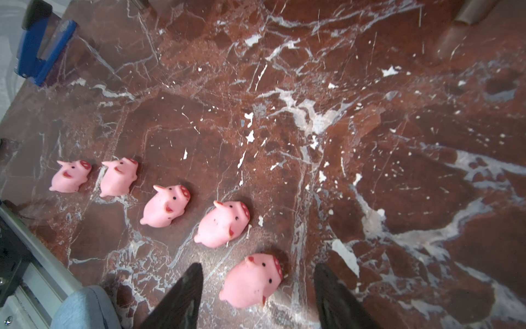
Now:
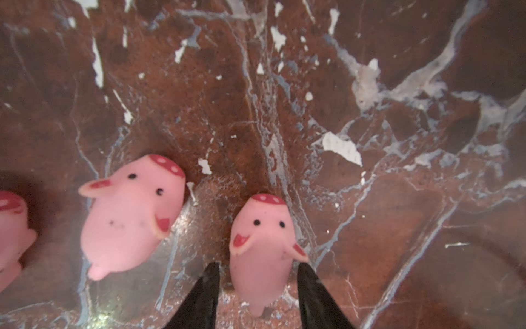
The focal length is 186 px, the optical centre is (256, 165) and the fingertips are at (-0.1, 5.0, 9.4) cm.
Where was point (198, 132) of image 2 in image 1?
[265, 202]
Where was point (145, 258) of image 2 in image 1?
[217, 246]
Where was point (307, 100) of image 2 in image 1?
[329, 213]
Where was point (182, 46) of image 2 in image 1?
[275, 164]
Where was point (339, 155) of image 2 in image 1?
[342, 259]
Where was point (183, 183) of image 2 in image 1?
[247, 222]
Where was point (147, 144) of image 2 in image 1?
[242, 197]
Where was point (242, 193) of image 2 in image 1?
[272, 246]
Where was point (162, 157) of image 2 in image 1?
[244, 206]
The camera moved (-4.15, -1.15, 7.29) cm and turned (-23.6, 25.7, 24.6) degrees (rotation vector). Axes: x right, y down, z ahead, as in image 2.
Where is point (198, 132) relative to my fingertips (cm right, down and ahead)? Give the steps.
Same point in image 1: (265, 202)
Lens distortion: small, but non-square pixels can throw off triangulation
Depth ≈ 9.1 cm
Right of the camera = (x - centre x) × depth / focal length = (198 - 256) × 9.1 / 186 = -2.8 cm
Down from the camera = (y - centre y) × depth / focal length = (132 - 165) × 9.1 / 186 = -1.6 cm
From the fingertips = (right, down, depth) - fingertips = (-2.8, -1.6, 9.1) - (-0.1, 5.0, 9.4) = (-2.7, -6.6, -0.3) cm
Between the fingers? no
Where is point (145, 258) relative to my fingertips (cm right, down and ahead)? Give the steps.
Same point in image 1: (217, 246)
Lens distortion: small
With the camera's turn undone = (217, 246) rotated by (23.6, -25.7, -24.6) degrees = (153, 200)
Parallax in y = 200 - 258 = -58 px
Pixels from centre = 200 - 165 = 35 px
Depth = (focal length × move down - pixels from centre × move ahead) / parallax = (186 × (-1.15) - 35 × 7.29) / (-58) = (-213.9 - 255.15) / (-58) = -469.05 / (-58) = 8.1 cm
Right of the camera ≈ -4.8 cm
Down from the camera ≈ 3.8 cm
From the fingertips = (right, down, depth) - fingertips = (-4.8, 3.8, 8.1) - (-0.1, 5.0, 9.4) = (-4.7, -1.2, -1.3) cm
Between the fingers? maybe
